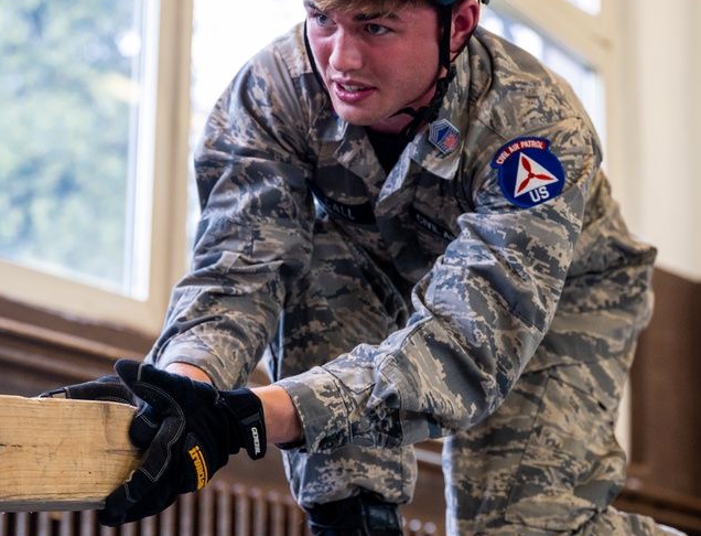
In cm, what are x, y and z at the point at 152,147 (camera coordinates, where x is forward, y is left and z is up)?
(321, 45, 28)

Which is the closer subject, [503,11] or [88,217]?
[88,217]

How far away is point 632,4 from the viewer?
467 cm

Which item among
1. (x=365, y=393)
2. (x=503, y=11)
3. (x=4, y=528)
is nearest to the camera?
(x=365, y=393)

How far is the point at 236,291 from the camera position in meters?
1.86

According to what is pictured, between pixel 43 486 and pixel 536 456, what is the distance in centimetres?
89

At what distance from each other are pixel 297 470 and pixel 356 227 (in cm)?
36

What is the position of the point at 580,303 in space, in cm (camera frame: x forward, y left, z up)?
(217, -35, -5)

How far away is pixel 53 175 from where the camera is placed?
3034mm

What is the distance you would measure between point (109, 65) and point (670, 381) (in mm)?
2185

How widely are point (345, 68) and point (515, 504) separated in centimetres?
68

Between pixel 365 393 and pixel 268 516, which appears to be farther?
pixel 268 516

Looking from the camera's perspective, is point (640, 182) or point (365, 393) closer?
point (365, 393)

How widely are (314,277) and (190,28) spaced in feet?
4.63

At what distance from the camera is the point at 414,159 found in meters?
1.89

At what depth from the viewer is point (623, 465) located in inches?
84.8

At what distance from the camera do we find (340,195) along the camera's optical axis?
2.01m

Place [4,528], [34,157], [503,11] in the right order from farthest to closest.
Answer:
[503,11], [34,157], [4,528]

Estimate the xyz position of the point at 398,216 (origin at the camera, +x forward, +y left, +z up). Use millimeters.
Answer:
(2019, -69, 74)

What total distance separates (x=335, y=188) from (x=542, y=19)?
97.9 inches

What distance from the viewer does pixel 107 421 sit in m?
1.43

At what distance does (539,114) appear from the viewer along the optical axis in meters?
1.88

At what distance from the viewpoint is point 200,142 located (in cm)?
201
